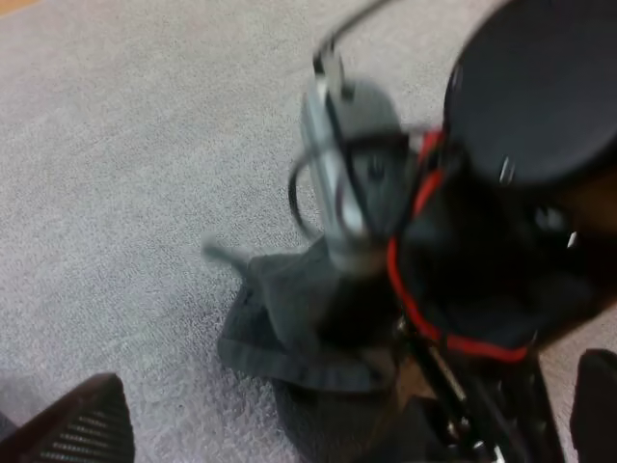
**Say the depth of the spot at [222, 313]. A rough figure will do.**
418 mm

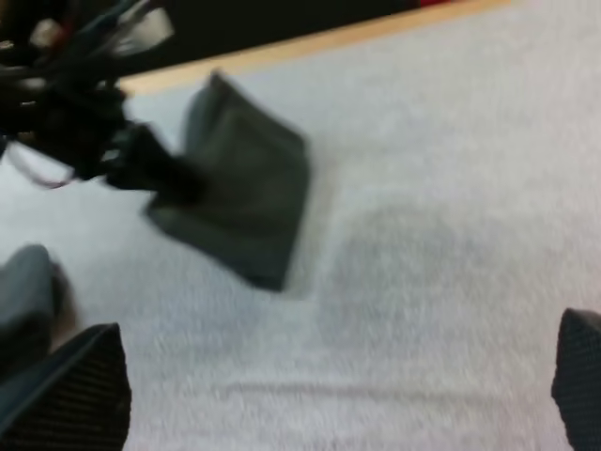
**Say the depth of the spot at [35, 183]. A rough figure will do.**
827 mm

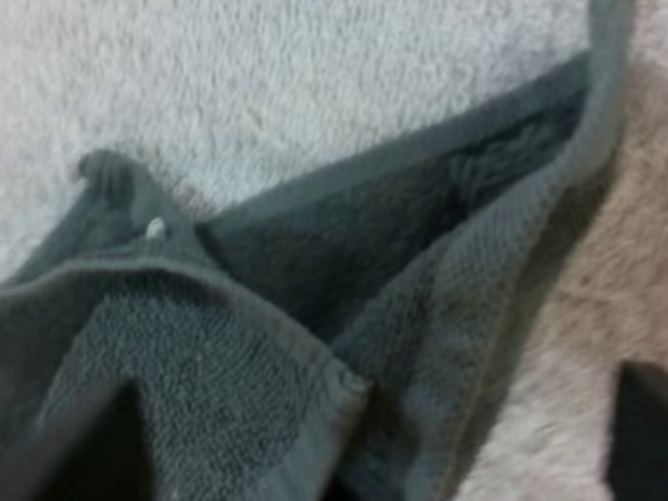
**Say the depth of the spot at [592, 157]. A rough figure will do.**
141 mm

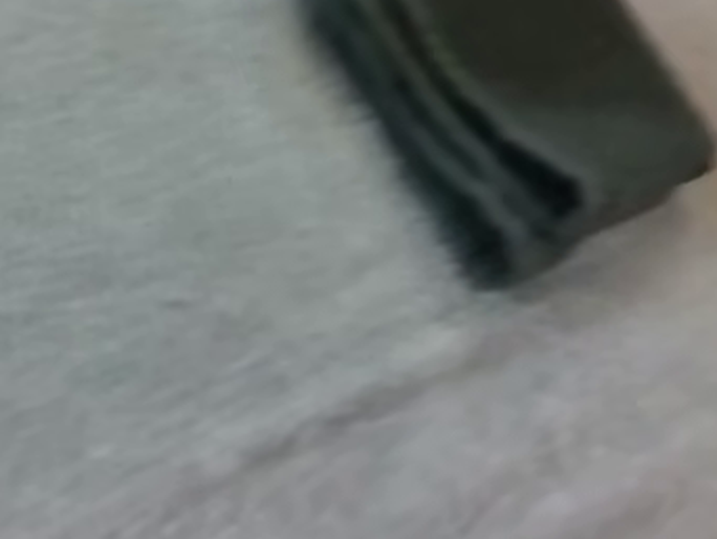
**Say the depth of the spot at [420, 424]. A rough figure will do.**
404 mm

